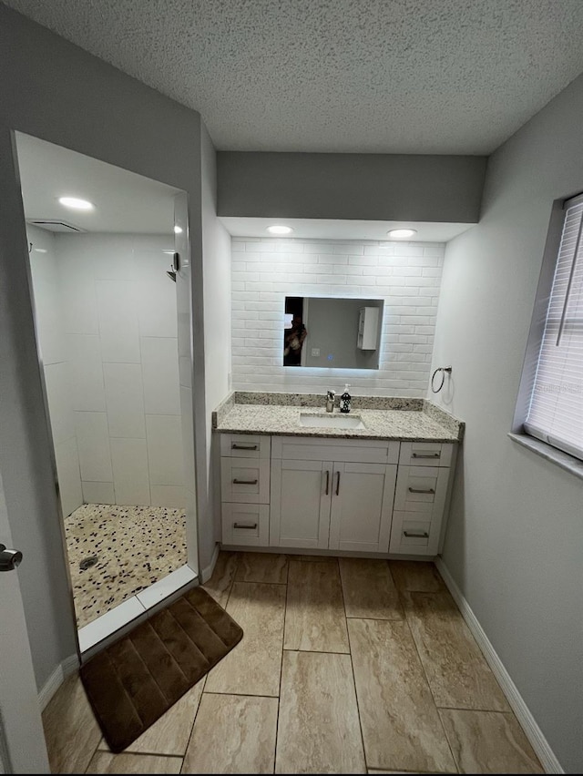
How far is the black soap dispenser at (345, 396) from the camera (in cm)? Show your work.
Edges: (346, 383), (345, 413)
Physical size ≈ 23.4 cm
Apparent size = √((346 − 345)² + (413 − 383)²) = 30 px
Focal length ≈ 280 px
Depth = focal length × physical size / apparent size = 280 × 23.4 / 30 = 218.4 cm
